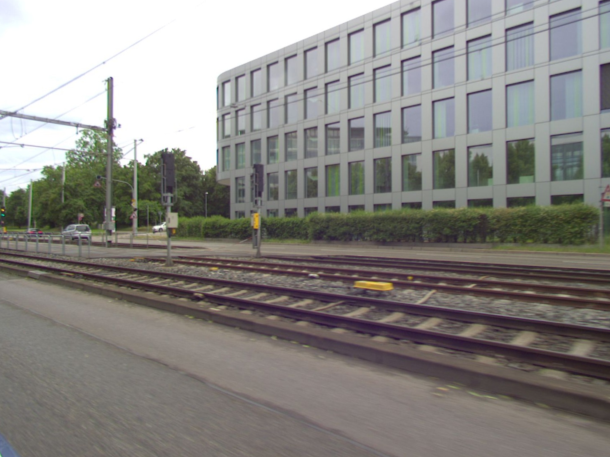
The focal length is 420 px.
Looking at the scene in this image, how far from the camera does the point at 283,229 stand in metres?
32.8

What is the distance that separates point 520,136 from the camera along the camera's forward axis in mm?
25514

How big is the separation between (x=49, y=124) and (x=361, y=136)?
985 inches

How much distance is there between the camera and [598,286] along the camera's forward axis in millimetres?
8757

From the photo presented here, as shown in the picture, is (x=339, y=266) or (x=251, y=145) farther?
(x=251, y=145)

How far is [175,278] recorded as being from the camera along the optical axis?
1159cm

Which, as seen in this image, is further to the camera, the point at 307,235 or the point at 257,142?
the point at 257,142

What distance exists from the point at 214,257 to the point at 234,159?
28237mm

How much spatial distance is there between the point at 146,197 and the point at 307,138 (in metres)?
48.6

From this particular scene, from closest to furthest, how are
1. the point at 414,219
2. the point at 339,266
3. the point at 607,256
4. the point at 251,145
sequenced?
the point at 339,266, the point at 607,256, the point at 414,219, the point at 251,145

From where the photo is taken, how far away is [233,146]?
44.9m

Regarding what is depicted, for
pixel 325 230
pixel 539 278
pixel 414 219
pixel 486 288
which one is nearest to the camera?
pixel 486 288

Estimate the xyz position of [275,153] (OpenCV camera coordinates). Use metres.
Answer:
(-3.22, -8.03, 46.03)

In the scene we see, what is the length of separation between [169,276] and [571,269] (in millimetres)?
11450

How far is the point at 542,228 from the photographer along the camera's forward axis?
19.8 metres

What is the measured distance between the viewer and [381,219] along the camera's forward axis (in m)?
24.4

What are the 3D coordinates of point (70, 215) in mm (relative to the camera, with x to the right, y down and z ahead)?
(-37370, -2039, 68017)

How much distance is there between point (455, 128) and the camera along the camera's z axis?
28307mm

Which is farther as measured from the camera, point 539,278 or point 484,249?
point 484,249

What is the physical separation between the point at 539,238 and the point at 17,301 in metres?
20.5

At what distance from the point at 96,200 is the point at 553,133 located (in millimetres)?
67796

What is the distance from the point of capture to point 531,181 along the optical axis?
25.6 metres

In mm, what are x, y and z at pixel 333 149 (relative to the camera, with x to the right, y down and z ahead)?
(2484, -6778, 36646)
